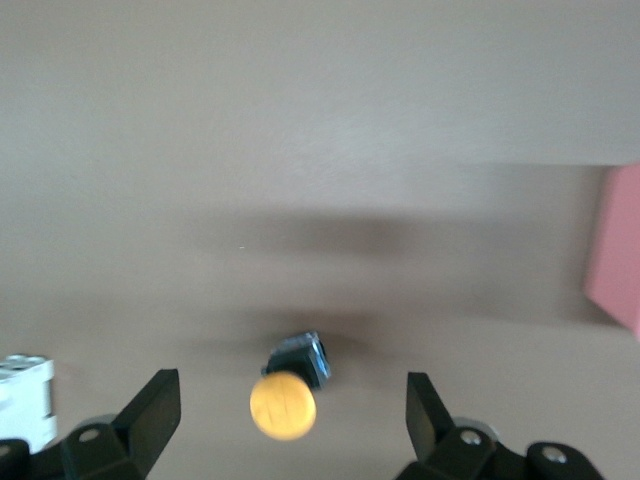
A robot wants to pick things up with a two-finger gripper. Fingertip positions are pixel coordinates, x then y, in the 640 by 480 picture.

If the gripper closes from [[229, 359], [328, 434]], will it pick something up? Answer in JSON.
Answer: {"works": true}

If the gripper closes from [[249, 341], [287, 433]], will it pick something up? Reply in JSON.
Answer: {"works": true}

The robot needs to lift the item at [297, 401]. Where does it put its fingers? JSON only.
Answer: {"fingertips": [[248, 366], [334, 400]]}

